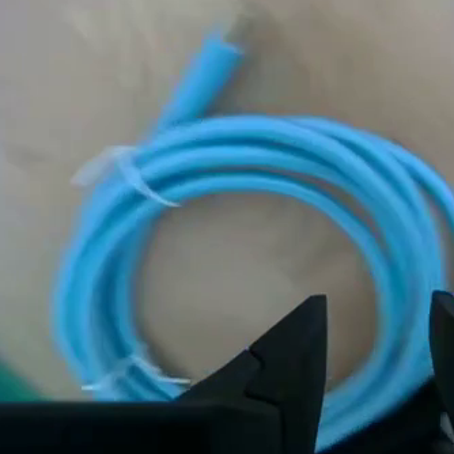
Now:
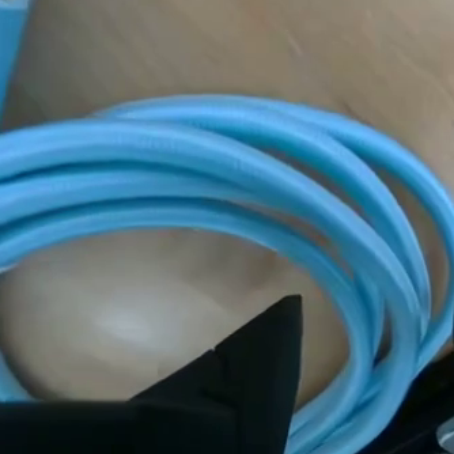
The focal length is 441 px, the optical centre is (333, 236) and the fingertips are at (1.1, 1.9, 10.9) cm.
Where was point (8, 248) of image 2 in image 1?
[180, 190]
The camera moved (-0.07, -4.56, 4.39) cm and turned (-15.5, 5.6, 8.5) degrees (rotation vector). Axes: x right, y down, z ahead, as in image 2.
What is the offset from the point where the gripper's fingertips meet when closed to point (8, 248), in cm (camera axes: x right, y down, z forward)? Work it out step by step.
In image 1: (180, 190)
Lens distortion: small
With the camera's turn undone = (180, 190) rotated by (15.5, -5.6, -8.5) degrees = (103, 88)
Shift in y = 88 − 248 = -160 px
Pixels from centre = 88 − 236 = -148 px
Depth = (focal length × move down − pixels from centre × move ahead) / shift = (441 × (-4.56) − (-148) × 4.39) / (-160) = (-2010.96 − (-649.72)) / (-160) = -1361.24 / (-160) = 8.5 cm
Right of the camera = (x − centre x) × depth / focal length = (8 − 333) × 8.5 / 441 = -6.3 cm
Down from the camera = (y − centre y) × depth / focal length = (248 − 236) × 8.5 / 441 = 0.2 cm
From the fingertips = (right, down, depth) − fingertips = (-6.3, 0.2, 8.5) − (1.1, 1.9, 10.9) = (-7.4, -1.7, -2.4) cm
Would closing now pinch that exact spot? no
